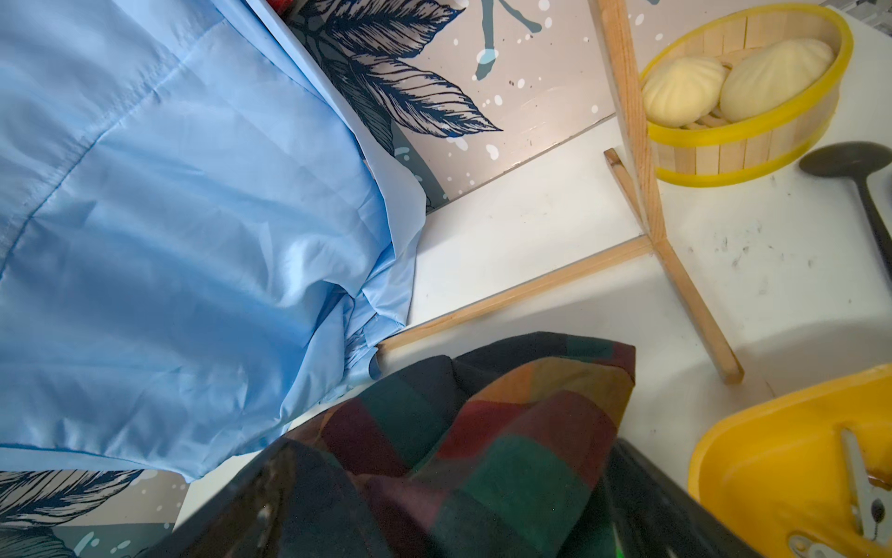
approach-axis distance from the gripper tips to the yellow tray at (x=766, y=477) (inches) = 2.8
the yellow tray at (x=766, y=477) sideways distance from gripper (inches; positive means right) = 8.4
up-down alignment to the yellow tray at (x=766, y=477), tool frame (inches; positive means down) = 4.7
